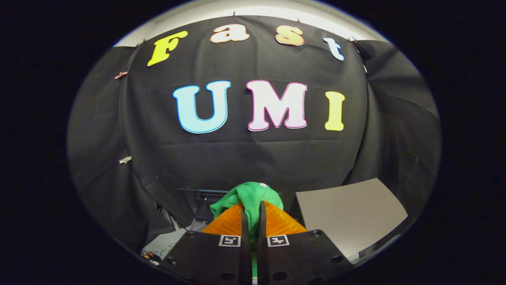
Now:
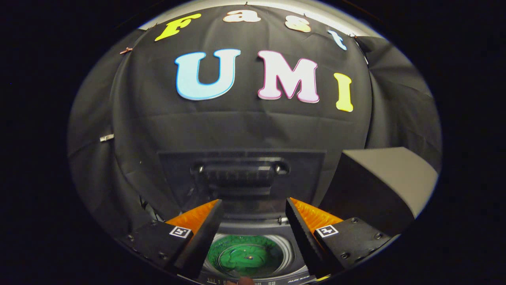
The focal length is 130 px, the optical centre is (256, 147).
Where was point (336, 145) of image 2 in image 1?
[323, 163]
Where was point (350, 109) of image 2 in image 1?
[340, 128]
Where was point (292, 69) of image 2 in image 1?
[280, 97]
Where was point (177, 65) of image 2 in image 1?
[176, 99]
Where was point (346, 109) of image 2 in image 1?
[335, 129]
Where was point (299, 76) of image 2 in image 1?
[287, 103]
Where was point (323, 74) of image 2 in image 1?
[314, 95]
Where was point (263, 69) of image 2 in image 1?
[251, 102]
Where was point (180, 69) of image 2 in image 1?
[179, 104]
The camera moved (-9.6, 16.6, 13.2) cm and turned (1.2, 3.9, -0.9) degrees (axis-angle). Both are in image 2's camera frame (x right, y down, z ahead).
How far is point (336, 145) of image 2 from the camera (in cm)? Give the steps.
In image 1: (323, 163)
Lens distortion: too large to triangulate
Depth ≈ 72.2 cm
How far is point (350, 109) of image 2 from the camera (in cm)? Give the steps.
In image 1: (340, 128)
Lens distortion: too large to triangulate
Depth ≈ 65.0 cm
